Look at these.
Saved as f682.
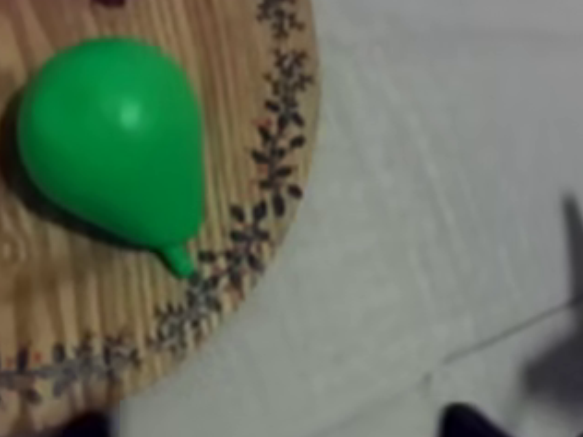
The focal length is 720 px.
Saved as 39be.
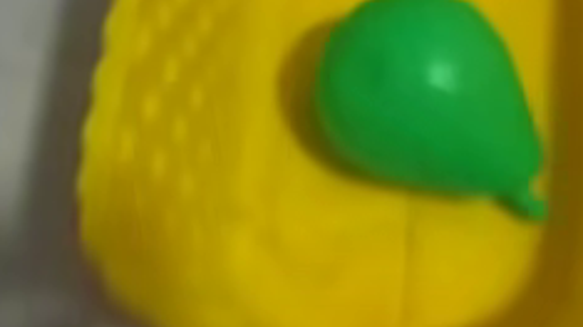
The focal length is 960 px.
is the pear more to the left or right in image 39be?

right

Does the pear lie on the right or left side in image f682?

left

